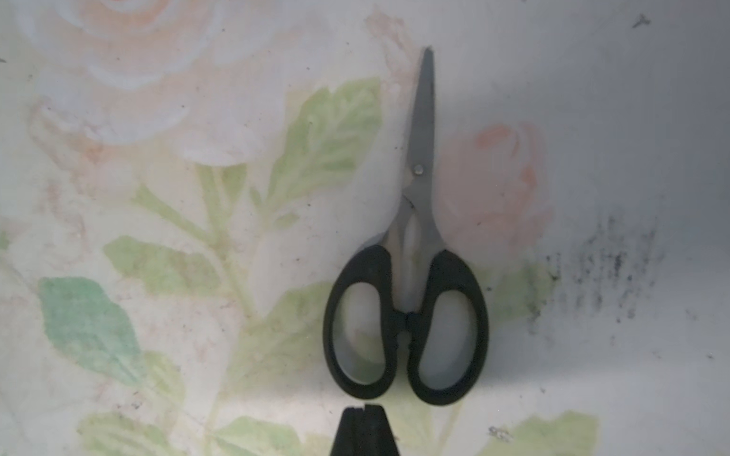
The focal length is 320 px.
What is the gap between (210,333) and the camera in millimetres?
120

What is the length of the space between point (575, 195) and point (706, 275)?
2.13 inches

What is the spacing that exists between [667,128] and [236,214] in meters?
0.16

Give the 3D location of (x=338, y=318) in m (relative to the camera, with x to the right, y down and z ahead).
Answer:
(-0.010, 0.032, 0.120)

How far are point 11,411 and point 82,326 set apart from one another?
0.152 ft

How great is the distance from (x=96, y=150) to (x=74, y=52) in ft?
0.12

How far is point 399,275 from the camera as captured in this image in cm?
11.9

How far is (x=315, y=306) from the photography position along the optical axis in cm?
12.0

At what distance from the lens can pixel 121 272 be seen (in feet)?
0.39

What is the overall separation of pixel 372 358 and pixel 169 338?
0.259ft

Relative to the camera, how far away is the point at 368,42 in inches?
4.57

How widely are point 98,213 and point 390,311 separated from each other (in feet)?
0.39

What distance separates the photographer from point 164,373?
121 millimetres

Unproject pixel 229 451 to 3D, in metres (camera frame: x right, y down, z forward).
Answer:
(-0.053, 0.082, 0.122)

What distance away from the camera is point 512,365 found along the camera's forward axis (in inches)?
4.74

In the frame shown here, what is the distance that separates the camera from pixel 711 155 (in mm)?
117

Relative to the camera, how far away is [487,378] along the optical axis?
0.12 m

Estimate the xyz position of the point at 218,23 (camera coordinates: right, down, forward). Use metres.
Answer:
(-0.054, -0.070, 0.116)
